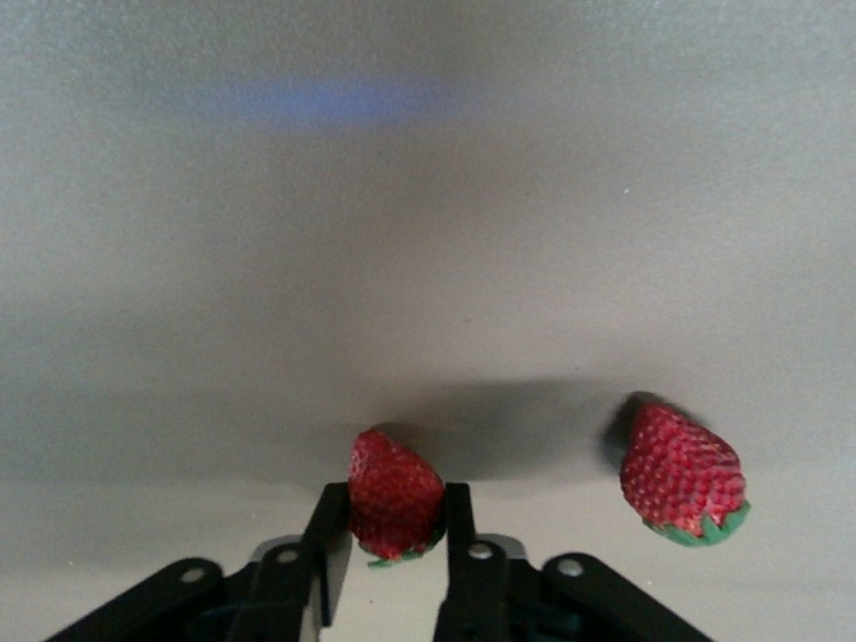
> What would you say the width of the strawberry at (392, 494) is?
1.1in
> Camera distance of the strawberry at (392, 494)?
5.6in
